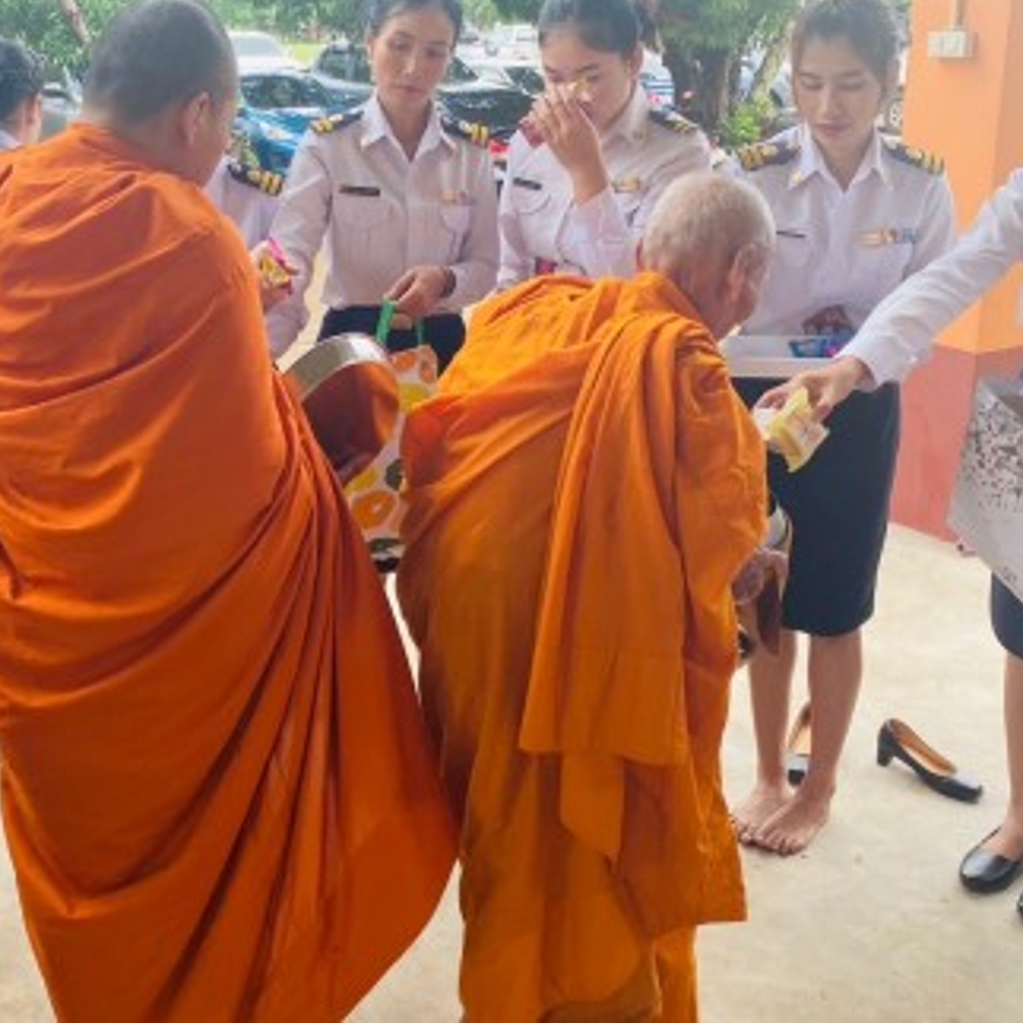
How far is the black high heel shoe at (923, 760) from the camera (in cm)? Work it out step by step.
Opposite edges: (876, 737), (983, 789)
Physical size across the view ≈ 25.5 cm
Size in the image = √((983 - 876)² + (789 - 737)²) = 119 px
Focal length ≈ 1430 px
Distance = focal length · physical size / size in the image = 1430 · 25.5 / 119 = 306.4 cm
